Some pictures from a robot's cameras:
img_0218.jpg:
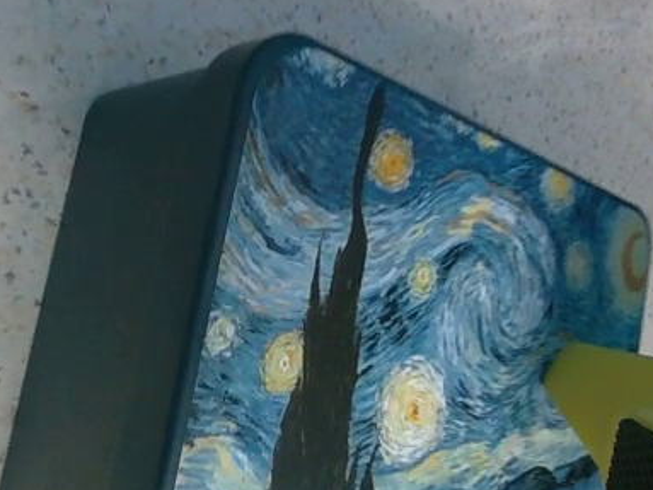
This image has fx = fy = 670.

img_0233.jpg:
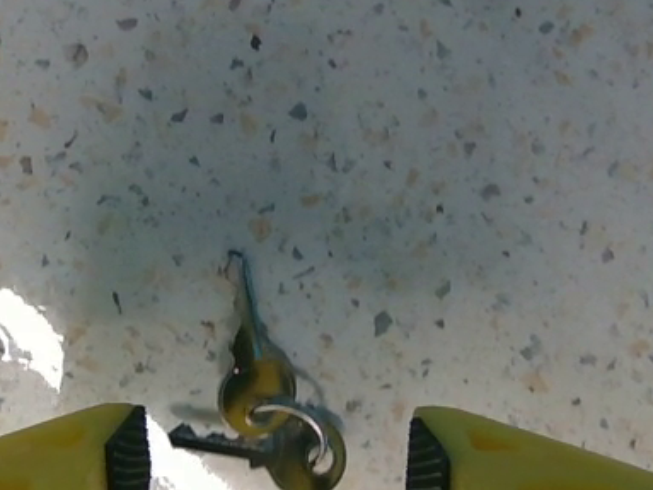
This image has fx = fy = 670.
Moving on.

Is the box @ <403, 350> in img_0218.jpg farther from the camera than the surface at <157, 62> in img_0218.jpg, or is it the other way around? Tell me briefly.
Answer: It's the surface at <157, 62> in img_0218.jpg.
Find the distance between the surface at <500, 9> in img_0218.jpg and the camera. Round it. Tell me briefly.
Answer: The camera is 0.30 m from the surface at <500, 9> in img_0218.jpg.
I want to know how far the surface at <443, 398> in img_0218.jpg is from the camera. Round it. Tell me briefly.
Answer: Depth: 0.16 m.
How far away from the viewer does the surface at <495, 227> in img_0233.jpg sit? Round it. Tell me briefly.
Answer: Roughly 0.12 m.
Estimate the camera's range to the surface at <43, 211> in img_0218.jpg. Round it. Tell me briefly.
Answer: 0.16 m or so.
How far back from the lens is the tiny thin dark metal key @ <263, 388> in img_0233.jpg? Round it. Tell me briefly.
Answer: Depth: 0.11 m.
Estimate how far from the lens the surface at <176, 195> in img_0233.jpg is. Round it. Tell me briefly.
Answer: I'd say 0.11 m.
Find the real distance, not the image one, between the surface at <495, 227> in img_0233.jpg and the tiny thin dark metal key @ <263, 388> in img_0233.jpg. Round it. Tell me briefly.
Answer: 0.05 m
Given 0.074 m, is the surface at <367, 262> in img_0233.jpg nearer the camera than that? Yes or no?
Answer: No.
